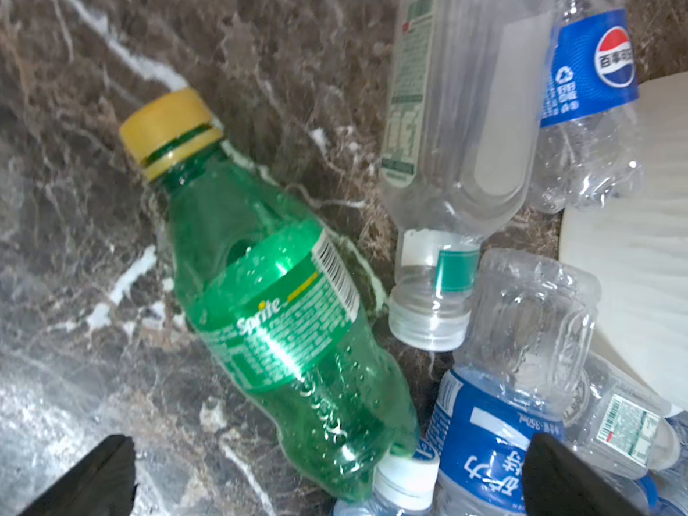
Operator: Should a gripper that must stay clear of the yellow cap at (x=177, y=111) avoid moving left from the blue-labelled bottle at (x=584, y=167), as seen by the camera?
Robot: Yes.
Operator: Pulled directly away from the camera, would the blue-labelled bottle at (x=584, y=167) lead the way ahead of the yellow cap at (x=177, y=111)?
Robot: Yes.
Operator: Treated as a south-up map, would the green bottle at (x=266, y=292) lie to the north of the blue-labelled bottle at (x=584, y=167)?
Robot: Yes.
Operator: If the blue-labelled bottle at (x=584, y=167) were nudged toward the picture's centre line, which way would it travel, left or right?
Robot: Left.
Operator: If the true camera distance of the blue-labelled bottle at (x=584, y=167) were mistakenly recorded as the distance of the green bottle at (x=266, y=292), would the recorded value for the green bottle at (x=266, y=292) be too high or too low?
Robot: Too high.
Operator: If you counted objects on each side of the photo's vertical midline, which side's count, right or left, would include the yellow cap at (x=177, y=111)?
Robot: Left.
